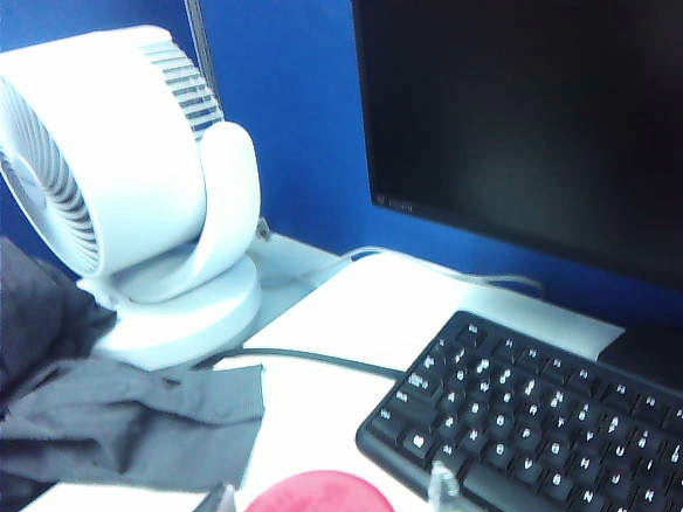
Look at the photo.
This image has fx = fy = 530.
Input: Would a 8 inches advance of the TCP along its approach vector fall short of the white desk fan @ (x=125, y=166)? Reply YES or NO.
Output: YES.
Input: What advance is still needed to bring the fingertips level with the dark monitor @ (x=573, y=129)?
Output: 9.0 inches ahead.
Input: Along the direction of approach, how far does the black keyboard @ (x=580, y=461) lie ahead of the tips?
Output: Approximately 6.6 inches.
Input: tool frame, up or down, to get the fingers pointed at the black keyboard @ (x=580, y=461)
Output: Go down.
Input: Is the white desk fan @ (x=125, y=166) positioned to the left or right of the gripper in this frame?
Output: That's left.
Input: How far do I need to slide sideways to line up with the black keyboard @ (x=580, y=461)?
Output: Around 5.2 inches to the right.
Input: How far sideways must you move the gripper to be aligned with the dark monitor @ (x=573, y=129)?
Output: Just about 4.3 inches to the right.
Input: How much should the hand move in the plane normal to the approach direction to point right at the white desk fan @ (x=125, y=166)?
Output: The gripper should go 7.7 inches to the left and 2.4 inches down.
